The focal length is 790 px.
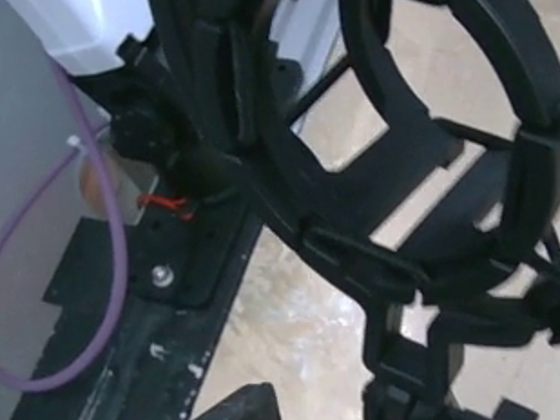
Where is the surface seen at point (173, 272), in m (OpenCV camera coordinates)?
(-0.067, 0.042, 0.528)

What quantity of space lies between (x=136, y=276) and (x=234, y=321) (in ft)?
0.244

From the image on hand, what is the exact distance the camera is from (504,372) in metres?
0.435

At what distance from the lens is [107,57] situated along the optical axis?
426 mm

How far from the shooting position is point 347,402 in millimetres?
457

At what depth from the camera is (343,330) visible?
482 mm

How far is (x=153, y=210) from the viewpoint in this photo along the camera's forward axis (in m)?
0.558

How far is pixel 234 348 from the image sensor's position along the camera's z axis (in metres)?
0.498

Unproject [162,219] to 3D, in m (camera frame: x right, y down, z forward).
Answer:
(-0.076, 0.008, 0.552)

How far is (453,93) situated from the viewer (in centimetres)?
55.3

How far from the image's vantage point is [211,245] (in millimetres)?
532

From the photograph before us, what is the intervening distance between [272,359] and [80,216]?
18.2 cm

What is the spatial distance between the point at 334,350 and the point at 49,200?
24.3cm

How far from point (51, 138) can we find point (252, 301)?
0.709 ft

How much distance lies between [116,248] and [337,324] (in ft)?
0.500

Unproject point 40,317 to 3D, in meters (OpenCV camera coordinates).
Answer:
(-0.154, 0.072, 0.545)

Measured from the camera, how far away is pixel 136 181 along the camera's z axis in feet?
1.875

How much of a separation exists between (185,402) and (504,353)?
195 millimetres
